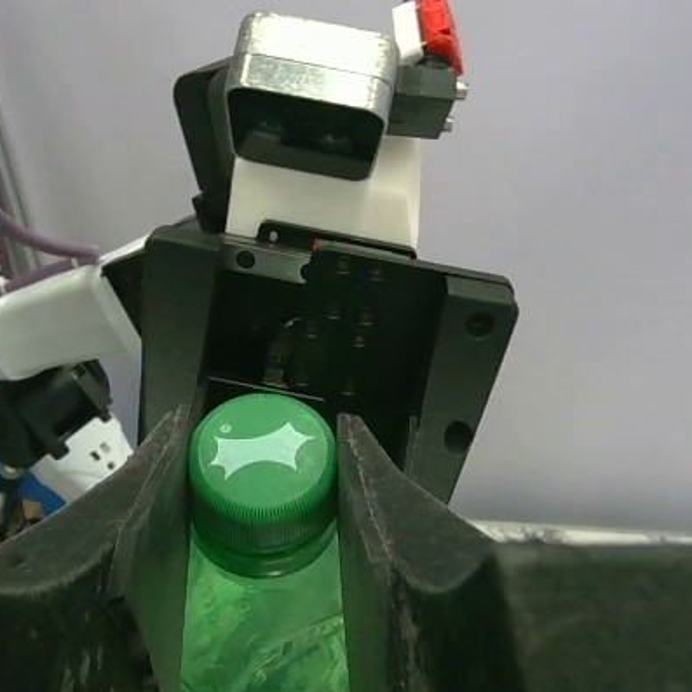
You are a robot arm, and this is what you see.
<question>In a y-up frame laid over the photo, is the y component of the offset vector from the green cap seen at (262,452) toward the red cap seen at (436,20) positive or negative?
[A] negative [B] positive</question>
<answer>[B] positive</answer>
<question>If a text caption were centered exactly between the green bottle seen at (265,673) and the red cap seen at (436,20), on which side of the caption would the red cap seen at (436,20) be: right or left?
[A] left [B] right</question>
<answer>[B] right</answer>
<question>Which appears later when sweeping across the photo from left to right, the green bottle seen at (265,673) or the red cap seen at (436,20)?
[A] the red cap [B] the green bottle</question>
<answer>[A] the red cap</answer>
